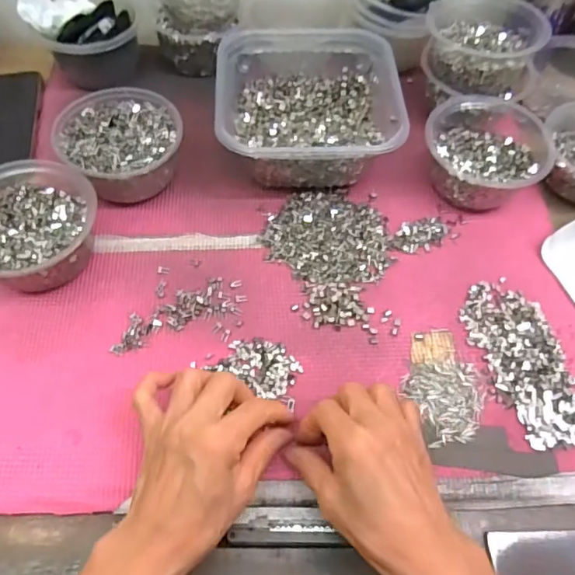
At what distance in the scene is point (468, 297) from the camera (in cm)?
45.5

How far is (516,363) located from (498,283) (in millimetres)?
79

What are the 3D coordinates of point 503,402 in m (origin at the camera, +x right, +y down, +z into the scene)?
(0.169, 0.090, 0.403)

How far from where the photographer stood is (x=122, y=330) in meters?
0.429

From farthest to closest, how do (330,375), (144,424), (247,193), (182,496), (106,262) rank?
(247,193) → (106,262) → (330,375) → (144,424) → (182,496)

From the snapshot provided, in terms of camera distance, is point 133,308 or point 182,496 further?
point 133,308

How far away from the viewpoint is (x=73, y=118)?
48.5cm

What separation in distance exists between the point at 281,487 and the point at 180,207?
27.9 cm

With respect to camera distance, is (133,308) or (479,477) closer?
(479,477)

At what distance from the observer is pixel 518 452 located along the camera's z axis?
0.386 meters

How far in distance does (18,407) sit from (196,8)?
42.2 cm

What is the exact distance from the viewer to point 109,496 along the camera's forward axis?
14.35 inches

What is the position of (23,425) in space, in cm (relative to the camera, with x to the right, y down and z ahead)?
(-19.8, 10.3, 38.6)

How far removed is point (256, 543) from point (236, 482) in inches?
1.89

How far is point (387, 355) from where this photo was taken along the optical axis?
1.396 ft

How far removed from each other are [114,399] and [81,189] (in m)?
0.183

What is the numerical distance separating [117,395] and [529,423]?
1.044ft

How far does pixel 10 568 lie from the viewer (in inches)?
13.64

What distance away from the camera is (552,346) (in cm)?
42.6

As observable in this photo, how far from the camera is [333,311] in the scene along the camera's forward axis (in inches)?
17.30

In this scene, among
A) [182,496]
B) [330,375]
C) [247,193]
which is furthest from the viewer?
[247,193]

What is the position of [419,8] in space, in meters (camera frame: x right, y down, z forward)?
(0.138, -0.291, 0.538)

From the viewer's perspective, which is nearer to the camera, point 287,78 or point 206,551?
point 206,551
